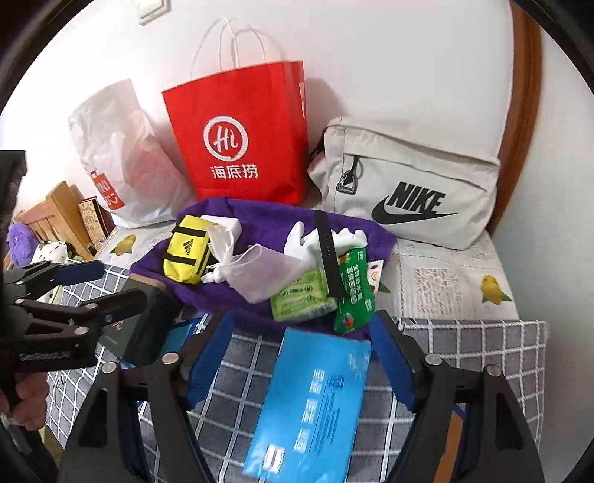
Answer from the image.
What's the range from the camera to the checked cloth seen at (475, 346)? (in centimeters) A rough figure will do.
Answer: The checked cloth seen at (475, 346) sits about 22 cm away.
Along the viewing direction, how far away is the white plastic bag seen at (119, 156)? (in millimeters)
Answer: The camera is 286 mm from the white plastic bag seen at (119, 156).
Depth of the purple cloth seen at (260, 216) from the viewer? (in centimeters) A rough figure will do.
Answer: Looks like 41 cm.
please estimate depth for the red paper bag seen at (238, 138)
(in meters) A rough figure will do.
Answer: The depth is 0.33 m.
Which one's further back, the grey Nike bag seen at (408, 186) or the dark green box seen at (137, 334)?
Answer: My answer is the grey Nike bag.
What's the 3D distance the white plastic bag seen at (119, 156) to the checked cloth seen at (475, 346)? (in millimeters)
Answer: Around 635 mm, point to point.
